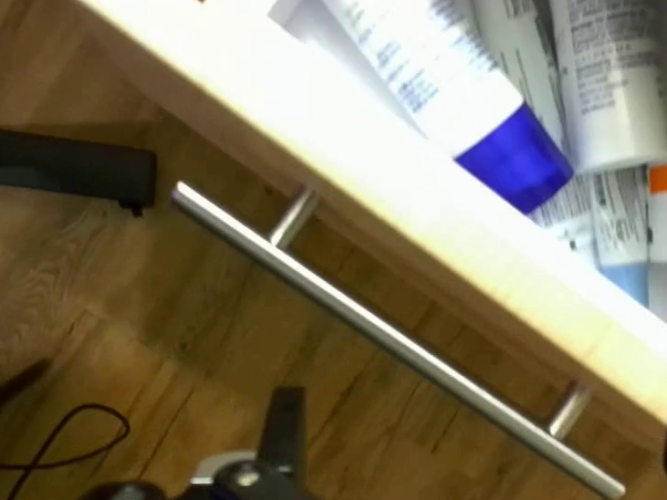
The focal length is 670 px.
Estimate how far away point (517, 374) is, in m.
1.05
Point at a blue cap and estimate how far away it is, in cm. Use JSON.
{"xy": [517, 162], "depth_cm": 25.9}
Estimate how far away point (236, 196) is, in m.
0.94
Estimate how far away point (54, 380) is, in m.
0.93
